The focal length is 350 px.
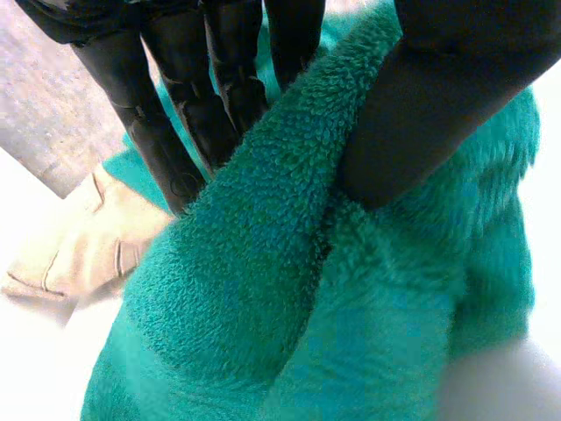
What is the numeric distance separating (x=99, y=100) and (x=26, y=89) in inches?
3.57

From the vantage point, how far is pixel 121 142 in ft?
1.732

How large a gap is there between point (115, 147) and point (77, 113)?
68 millimetres

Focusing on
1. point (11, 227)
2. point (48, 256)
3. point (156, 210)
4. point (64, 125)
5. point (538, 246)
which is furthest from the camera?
point (64, 125)

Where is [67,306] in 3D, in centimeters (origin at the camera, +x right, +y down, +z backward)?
(-21.8, 9.5, -34.8)

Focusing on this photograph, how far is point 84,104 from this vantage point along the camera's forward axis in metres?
0.496

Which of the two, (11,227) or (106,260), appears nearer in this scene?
(106,260)

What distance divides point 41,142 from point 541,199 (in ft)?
1.938

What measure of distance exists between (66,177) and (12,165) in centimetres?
6.7

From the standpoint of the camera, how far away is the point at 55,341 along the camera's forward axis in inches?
12.82

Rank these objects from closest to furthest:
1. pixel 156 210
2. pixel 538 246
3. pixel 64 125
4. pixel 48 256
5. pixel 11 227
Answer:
pixel 538 246
pixel 156 210
pixel 48 256
pixel 11 227
pixel 64 125

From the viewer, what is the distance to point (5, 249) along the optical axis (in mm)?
393

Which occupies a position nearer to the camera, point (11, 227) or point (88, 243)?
point (88, 243)

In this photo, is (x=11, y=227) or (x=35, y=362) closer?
(x=35, y=362)

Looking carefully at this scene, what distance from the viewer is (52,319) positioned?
0.333 meters

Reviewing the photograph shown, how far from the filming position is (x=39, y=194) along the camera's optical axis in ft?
1.620

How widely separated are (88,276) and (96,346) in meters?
0.060

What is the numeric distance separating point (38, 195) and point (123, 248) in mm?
332

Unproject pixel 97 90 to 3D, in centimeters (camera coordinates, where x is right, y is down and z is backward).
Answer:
(-26.5, -17.7, -49.3)

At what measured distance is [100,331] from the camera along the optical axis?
301 mm

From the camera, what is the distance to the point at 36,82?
1.545ft

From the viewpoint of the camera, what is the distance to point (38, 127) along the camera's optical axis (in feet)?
1.613

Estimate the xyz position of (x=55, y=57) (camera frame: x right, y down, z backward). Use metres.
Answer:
(-0.309, -0.213, -0.466)
